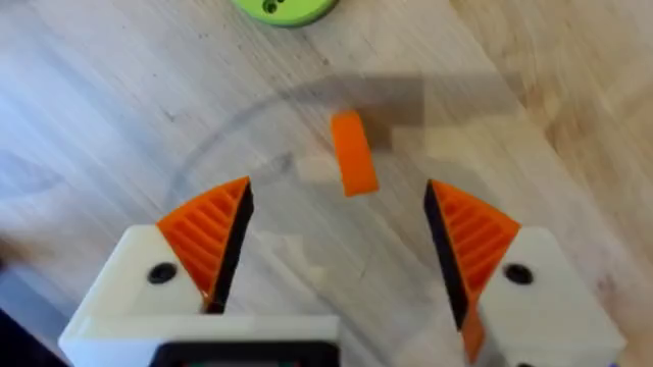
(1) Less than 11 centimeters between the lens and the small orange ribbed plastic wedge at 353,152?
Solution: no
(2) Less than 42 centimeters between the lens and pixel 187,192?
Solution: yes
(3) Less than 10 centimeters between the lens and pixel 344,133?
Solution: no
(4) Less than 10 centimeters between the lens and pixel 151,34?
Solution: no
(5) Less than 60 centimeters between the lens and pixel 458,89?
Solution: yes
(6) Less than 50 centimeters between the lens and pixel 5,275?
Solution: yes
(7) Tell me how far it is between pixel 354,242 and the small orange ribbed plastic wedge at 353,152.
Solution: 11.7 centimeters
